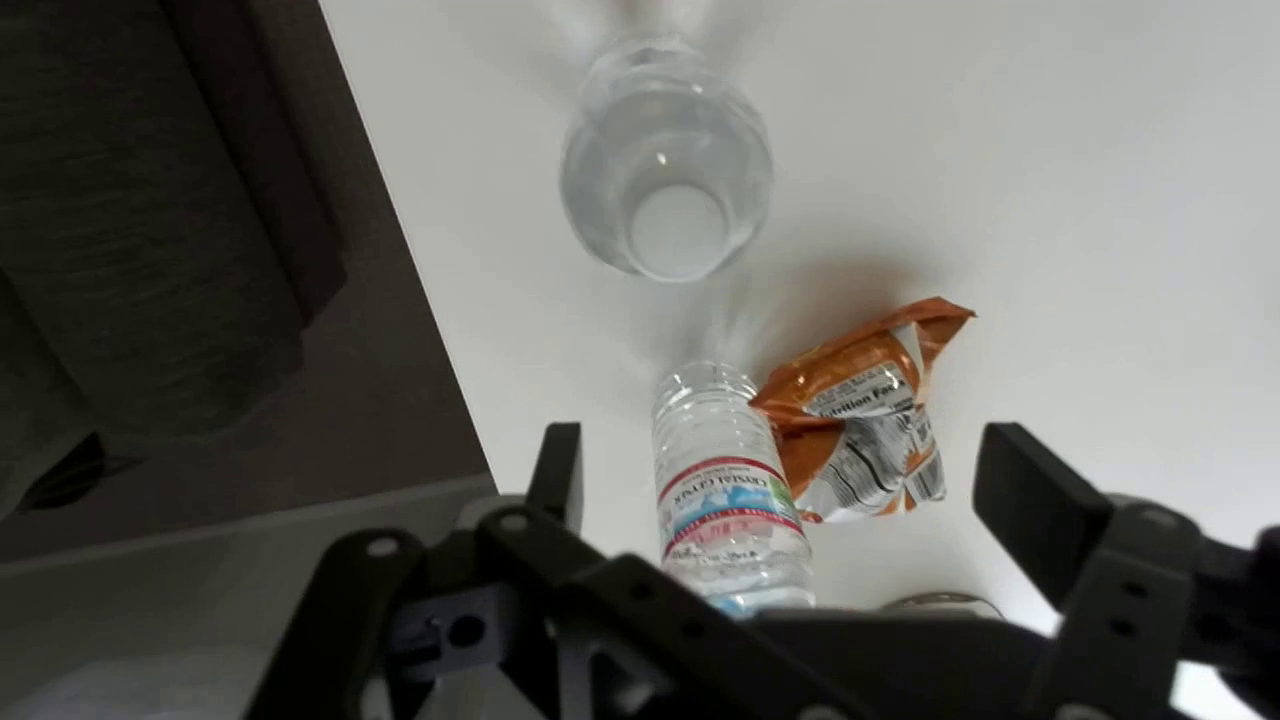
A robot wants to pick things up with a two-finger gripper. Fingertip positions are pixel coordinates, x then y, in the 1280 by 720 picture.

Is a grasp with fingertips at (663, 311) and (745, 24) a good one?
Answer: Yes

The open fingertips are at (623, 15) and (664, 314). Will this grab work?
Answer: Yes

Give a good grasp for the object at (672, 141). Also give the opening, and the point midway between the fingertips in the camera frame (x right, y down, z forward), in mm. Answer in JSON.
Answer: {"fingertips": [[513, 223], [817, 184]], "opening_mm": 81, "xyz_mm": [5, -43, 194]}

